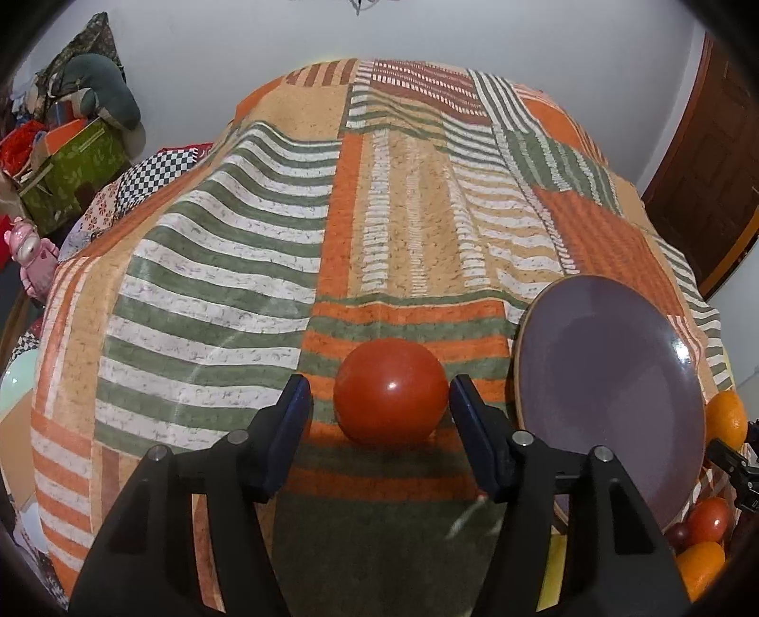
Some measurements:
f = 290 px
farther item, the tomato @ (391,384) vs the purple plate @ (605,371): purple plate
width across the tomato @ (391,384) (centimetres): 4.1
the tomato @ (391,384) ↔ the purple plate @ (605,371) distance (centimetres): 15.8
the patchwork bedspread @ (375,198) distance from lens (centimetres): 21.6
